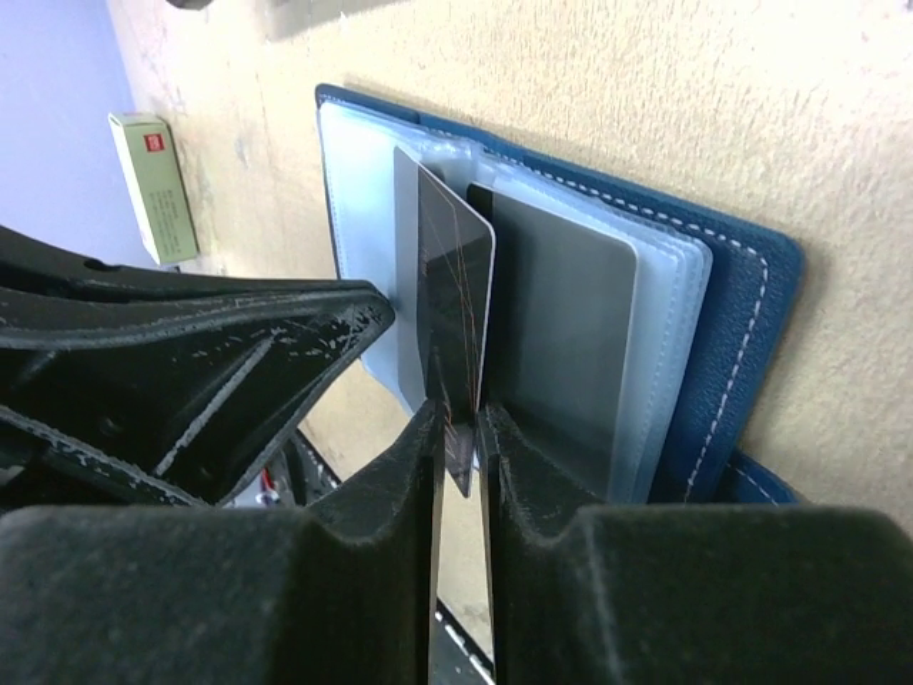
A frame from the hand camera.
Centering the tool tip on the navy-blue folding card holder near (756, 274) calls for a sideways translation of 0.05m to the right.
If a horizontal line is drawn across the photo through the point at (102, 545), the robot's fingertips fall above it.
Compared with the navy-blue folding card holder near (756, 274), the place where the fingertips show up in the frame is lower.
